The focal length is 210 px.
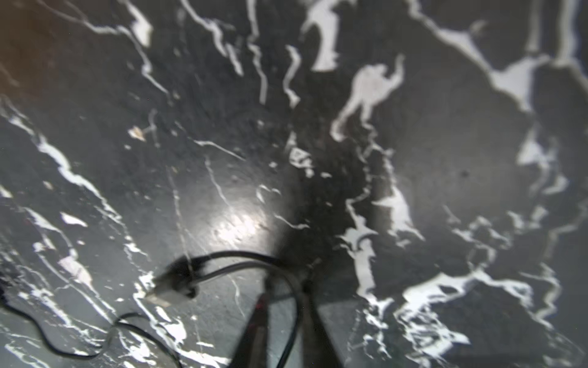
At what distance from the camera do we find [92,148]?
0.248 ft

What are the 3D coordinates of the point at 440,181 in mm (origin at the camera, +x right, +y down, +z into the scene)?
(48, -1, 64)

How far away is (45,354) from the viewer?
0.166 meters

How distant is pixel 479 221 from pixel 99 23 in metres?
0.128

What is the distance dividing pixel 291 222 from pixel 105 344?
0.550 feet

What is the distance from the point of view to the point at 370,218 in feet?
0.239

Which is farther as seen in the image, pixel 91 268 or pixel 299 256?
pixel 91 268

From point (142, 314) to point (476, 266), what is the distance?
16.6 centimetres

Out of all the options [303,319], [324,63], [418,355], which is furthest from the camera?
[418,355]

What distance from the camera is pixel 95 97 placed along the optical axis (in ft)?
0.220

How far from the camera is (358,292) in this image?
89 millimetres

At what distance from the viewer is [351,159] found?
0.212 feet

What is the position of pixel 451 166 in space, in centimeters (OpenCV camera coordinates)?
(5.0, -0.5, 6.2)

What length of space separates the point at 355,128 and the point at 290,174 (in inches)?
0.95

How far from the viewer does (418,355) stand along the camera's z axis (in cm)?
10.1

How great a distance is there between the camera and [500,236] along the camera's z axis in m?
0.069

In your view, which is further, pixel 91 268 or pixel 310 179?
pixel 91 268

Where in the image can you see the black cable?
(229, 253)
